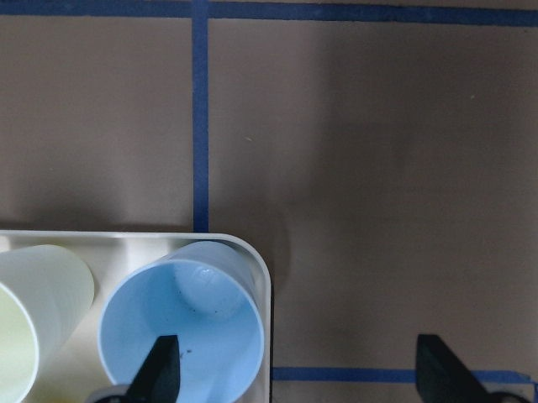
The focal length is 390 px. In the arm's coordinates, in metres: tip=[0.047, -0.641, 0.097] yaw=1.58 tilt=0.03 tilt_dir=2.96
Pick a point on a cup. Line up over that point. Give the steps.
Cup: at (45, 281)
Spot straight below the gripper: (290, 276)
Offset right in the picture ~ -0.129 m
Offset up in the picture ~ 0.017 m
Picture right, in the arm's axes = (cos(yaw), sin(yaw)) = (cos(1.58), sin(1.58)) = (-0.009, 1.000)
Picture up, in the arm's axes = (-sin(yaw), cos(yaw)) = (-1.000, -0.009)
Move = offset right * picture right + offset up * picture up = -0.129 * (-0.009, 1.000) + 0.017 * (-1.000, -0.009) = (-0.016, -0.129) m
Target = tip + move = (0.047, -0.641) + (-0.016, -0.129) = (0.031, -0.770) m
Length of the move = sqrt((-0.016)**2 + (-0.129)**2) = 0.130 m
Already lined up (within 0.02 m)? 0.130 >= 0.02, so no
